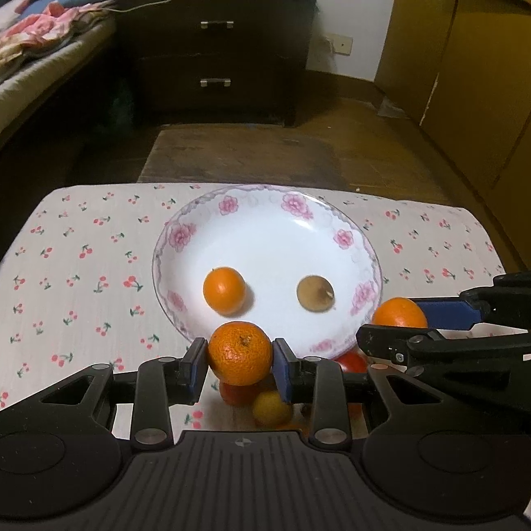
Q1. Tell me how wide the small orange is. Answer in centimeters.
A1. 3.6 centimetres.

Q2. Before I do anything, I need to know how wide the brown round fruit is. Answer in centimeters.
A2. 3.0 centimetres.

Q3. how far away is the dark drawer chest from the camera in this shot
Answer in centimeters.
A3. 73.1 centimetres.

Q4. Distance of the flowered plate from the lens? Answer in centimeters.
A4. 28.5 centimetres.

Q5. Which is nearer to us in this shot, the rough-skinned mandarin or the cherry-print cloth?
A5. The rough-skinned mandarin.

